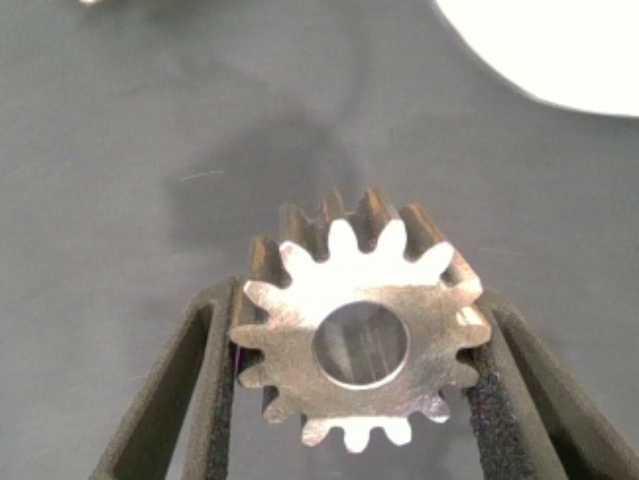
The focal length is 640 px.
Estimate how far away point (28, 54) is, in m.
0.193
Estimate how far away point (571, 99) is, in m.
0.204
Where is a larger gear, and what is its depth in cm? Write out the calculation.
Location: (356, 364)
Edges: (243, 346), (475, 298)
Size in the image = √((475 − 243)² + (346 − 298)²) = 237 px
Physical size ≈ 3.8 cm
Depth = focal length × physical size ÷ size in the image = 640 × 3.8 ÷ 237 = 10.3 cm
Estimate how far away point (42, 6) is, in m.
0.190
